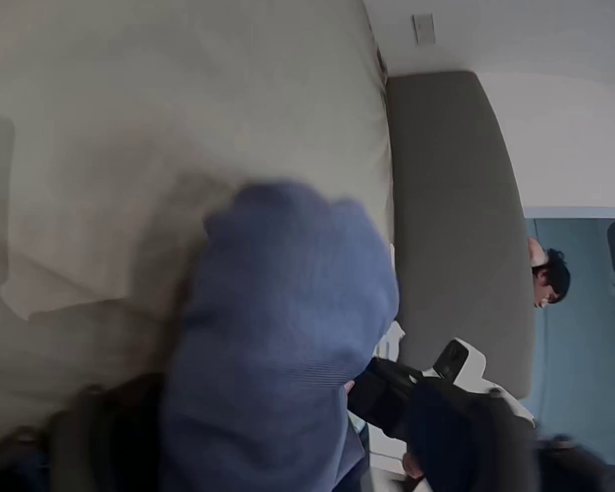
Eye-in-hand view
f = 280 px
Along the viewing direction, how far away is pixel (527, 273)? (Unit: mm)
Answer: 765 mm
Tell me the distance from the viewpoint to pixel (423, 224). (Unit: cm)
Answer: 94.6 cm
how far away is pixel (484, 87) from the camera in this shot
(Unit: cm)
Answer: 110.6 cm
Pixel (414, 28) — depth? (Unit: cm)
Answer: 102.7 cm
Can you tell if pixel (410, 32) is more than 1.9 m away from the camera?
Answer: no
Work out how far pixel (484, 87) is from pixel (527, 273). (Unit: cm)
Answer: 96.4 cm
